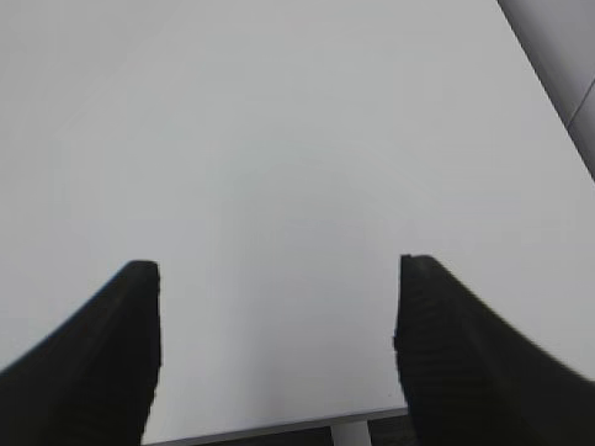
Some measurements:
- distance from camera to point (x=110, y=9) (centimetres)? Reply in plain English.
- 52.0 cm from the camera.
- Distance between point (x=578, y=322) and point (x=481, y=136) please
[centimetres] Reply in plain English.
- Estimated: 15.2 cm.
- Ranking point (x=54, y=107) and point (x=578, y=322) by distance from the camera, which comes out farther? Reply in plain English.
- Point (x=54, y=107) is further away.
- Estimate how far from the lens point (x=551, y=104) is. [centimetres] Reply in plain English.
- I'd say 47.9 cm.
- what depth is point (x=473, y=213) at
[centimetres] Reply in plain English.
- 42.1 cm, roughly.
- Can you tell if point (x=481, y=136) is more than 60 cm away from the camera? Yes or no?
- No
- Estimate how far from the lens point (x=494, y=237) is. [centimetres] Reply in plain English.
- The camera is 41.2 cm from point (x=494, y=237).
